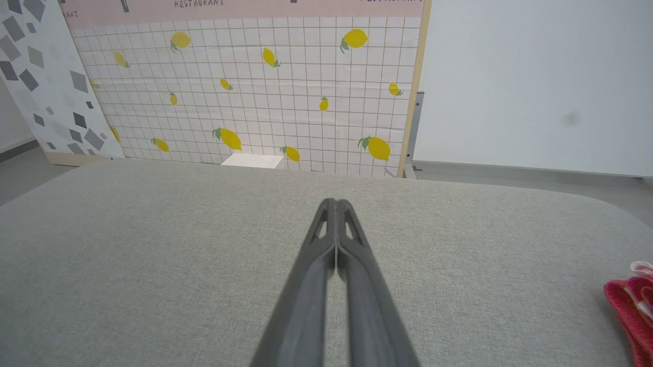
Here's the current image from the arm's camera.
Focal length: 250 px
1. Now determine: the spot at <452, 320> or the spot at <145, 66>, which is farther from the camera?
The spot at <145, 66>.
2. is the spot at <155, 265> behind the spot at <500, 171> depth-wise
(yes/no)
No.
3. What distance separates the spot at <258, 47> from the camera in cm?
75.6 cm.
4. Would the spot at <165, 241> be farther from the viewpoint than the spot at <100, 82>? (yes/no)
No.
